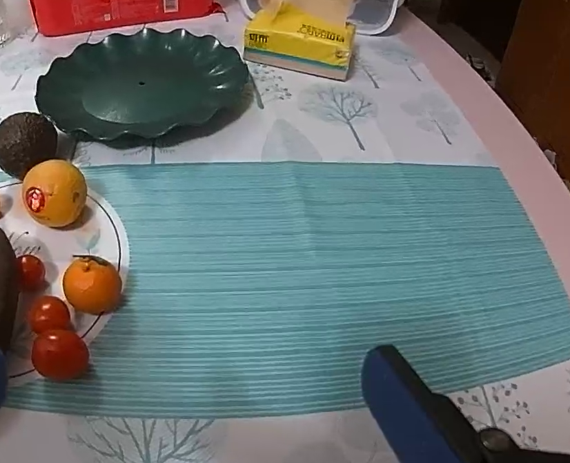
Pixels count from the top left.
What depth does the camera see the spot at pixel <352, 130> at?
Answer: approx. 44.4 centimeters
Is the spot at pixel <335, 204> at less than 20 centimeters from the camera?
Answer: no
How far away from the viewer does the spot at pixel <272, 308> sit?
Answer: approx. 29.4 centimeters
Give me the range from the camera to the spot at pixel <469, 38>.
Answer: approx. 261.6 centimeters
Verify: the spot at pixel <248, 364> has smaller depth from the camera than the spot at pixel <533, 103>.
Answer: yes
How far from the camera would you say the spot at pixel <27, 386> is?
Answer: approx. 22.3 centimeters
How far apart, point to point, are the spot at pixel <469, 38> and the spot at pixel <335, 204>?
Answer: approx. 293.4 centimeters
